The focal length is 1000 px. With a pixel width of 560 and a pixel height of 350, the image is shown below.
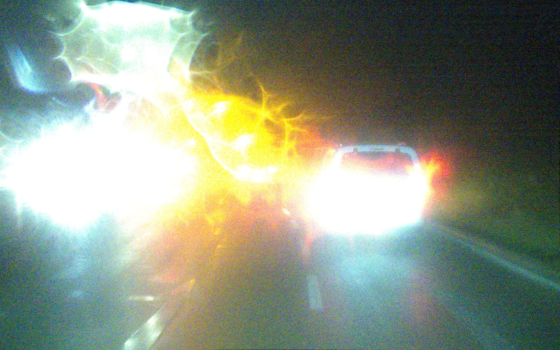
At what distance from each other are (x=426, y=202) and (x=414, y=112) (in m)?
1.47

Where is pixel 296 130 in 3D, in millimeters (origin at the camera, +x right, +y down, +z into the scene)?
(298, -663, 16228)

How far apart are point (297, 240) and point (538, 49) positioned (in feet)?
65.7

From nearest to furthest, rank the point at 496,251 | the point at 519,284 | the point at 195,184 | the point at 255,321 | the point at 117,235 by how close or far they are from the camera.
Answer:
the point at 255,321, the point at 519,284, the point at 496,251, the point at 117,235, the point at 195,184

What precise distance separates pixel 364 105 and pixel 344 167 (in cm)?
105

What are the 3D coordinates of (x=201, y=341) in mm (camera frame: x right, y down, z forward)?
(-657, 1447, 8548)

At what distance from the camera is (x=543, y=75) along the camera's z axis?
3376cm

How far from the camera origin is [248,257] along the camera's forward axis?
53.6ft

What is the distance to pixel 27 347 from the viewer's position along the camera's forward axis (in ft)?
26.9

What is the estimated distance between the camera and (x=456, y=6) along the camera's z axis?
3807 centimetres

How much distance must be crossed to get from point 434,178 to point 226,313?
7.03 metres

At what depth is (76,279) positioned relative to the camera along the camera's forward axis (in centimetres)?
1322

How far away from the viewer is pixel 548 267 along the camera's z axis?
45.7 ft

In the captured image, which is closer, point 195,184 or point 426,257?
point 426,257

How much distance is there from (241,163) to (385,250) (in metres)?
28.3

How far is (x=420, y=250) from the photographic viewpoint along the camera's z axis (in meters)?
16.3

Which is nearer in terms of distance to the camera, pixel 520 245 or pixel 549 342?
pixel 549 342

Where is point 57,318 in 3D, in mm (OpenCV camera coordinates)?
(-2206, 1456, 9989)

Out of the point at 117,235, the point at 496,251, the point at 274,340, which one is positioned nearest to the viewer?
the point at 274,340

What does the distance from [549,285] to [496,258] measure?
135 inches

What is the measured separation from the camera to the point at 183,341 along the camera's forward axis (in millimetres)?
8531

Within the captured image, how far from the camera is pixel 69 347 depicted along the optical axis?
8158 millimetres

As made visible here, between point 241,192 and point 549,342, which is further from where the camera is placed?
point 241,192
